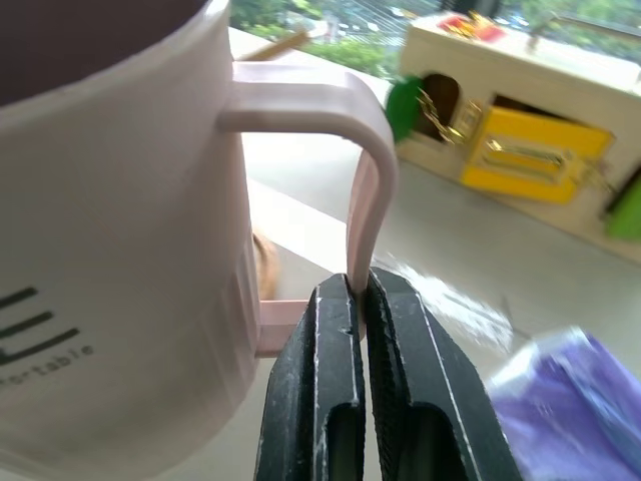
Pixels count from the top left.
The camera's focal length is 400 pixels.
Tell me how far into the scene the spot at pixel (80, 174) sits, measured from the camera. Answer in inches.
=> 2.1in
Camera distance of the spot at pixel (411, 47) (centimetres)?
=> 32.1cm
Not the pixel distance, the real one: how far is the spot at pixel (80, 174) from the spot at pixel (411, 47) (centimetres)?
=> 32.5cm
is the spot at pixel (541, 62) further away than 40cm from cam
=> no
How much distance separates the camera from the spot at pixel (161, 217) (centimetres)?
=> 6.8cm
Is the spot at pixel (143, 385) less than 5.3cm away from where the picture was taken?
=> no
